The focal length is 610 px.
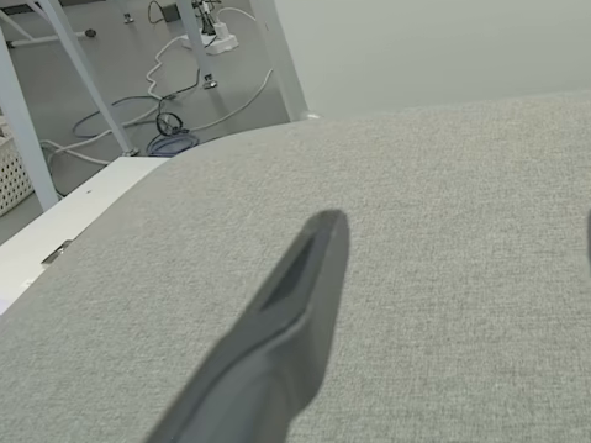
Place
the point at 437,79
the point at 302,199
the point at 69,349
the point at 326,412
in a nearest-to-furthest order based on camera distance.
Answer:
the point at 326,412, the point at 69,349, the point at 302,199, the point at 437,79

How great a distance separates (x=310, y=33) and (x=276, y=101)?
854 millimetres

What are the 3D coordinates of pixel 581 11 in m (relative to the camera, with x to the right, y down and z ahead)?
(0.302, -0.227, 0.585)

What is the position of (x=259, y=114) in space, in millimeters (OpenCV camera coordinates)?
(-83, -268, 1535)

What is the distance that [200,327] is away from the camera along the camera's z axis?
1.049 ft

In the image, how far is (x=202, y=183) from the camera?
18.15 inches

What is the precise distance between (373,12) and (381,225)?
0.423m

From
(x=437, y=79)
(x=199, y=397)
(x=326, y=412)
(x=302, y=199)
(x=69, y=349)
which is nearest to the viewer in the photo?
(x=199, y=397)

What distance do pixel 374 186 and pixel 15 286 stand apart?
592mm

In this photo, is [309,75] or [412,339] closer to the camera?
[412,339]

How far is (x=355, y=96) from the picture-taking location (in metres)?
0.754

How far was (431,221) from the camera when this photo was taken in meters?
0.321

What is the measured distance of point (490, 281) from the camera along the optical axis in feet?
0.882

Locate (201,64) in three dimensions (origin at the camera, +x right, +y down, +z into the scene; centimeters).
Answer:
(-25.8, -45.0, 179.6)

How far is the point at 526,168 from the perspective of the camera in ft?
1.093

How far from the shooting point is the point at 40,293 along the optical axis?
422mm

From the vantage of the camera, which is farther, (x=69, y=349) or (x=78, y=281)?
(x=78, y=281)

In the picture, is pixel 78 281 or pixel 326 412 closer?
pixel 326 412

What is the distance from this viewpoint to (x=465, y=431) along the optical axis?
218 millimetres

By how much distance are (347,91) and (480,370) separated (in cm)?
56.7

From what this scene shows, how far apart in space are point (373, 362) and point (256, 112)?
1.329 metres

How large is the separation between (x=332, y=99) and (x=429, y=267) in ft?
1.676

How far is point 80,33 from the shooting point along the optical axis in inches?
104.28
